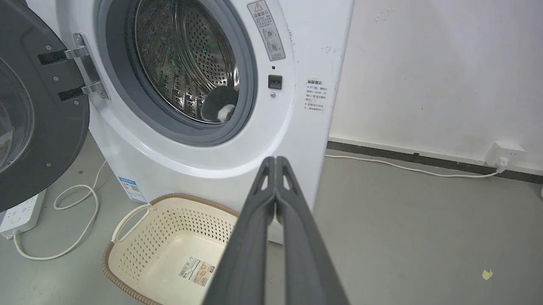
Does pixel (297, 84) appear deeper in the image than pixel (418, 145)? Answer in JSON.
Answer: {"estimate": false}
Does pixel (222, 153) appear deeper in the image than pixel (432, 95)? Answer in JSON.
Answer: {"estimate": false}
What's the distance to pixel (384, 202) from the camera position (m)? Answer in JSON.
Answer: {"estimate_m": 0.731}
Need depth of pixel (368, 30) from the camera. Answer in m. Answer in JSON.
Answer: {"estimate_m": 0.684}
